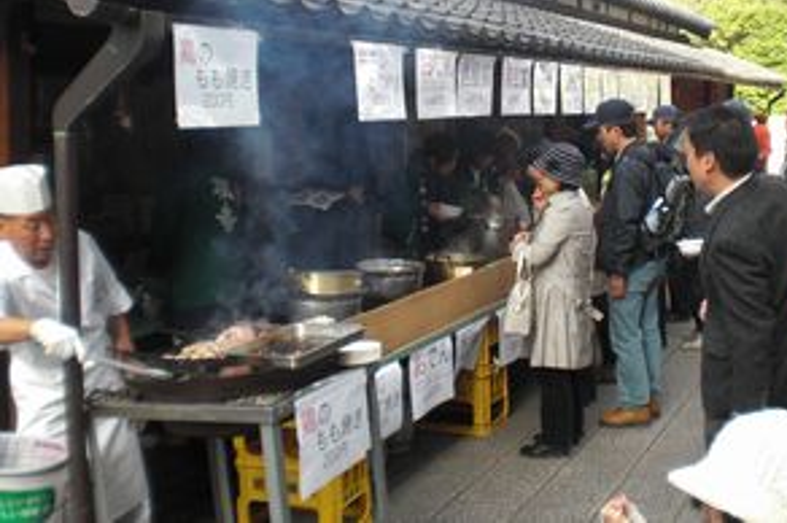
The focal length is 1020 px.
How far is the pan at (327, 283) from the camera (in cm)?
480.0
